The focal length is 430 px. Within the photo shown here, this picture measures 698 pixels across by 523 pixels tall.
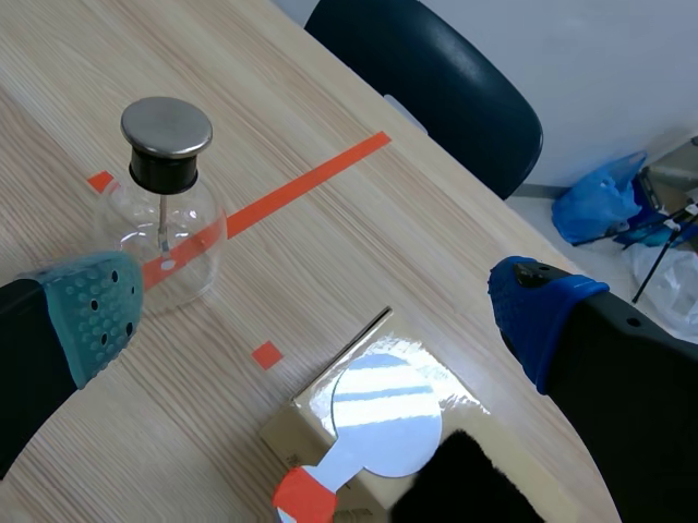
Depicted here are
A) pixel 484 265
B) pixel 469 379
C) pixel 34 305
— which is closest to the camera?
pixel 34 305

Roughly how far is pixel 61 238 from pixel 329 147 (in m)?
0.29

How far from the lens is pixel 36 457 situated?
0.863 ft

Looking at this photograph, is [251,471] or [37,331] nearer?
[37,331]

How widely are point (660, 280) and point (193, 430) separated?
186.8cm

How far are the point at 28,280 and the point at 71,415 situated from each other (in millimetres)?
258

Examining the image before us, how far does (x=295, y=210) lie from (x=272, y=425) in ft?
0.75

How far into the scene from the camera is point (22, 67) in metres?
0.42

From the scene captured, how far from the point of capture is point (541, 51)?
117.1 cm

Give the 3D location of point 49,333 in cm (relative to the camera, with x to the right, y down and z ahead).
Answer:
(-6.0, 1.5, 8.2)

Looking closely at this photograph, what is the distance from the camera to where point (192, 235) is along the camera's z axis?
11.45 inches

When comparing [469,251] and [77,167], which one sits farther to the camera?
[469,251]

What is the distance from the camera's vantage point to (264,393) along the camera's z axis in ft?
1.09

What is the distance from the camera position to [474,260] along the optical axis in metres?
0.49

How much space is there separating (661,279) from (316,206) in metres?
1.71

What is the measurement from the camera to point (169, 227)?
0.915 ft

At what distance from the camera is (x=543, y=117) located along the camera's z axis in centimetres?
138.3

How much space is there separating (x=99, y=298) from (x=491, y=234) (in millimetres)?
491

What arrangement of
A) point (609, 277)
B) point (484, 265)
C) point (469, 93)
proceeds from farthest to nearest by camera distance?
point (609, 277)
point (469, 93)
point (484, 265)

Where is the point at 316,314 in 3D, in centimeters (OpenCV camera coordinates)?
(-3.5, 5.0, 38.5)

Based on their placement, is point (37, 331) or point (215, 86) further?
point (215, 86)

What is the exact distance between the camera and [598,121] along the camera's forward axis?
4.793ft

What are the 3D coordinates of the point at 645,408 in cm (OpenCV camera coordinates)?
(4.7, 2.4, 6.9)
